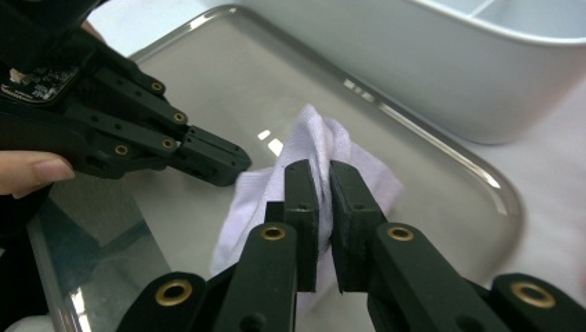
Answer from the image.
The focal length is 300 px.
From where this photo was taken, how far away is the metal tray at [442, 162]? 17.9cm
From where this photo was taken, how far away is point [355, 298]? 14.8cm
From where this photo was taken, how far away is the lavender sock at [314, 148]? 10.4cm
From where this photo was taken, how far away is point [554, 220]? 15.3cm
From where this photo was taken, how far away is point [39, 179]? 13.1cm
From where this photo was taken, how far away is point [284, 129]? 21.1cm
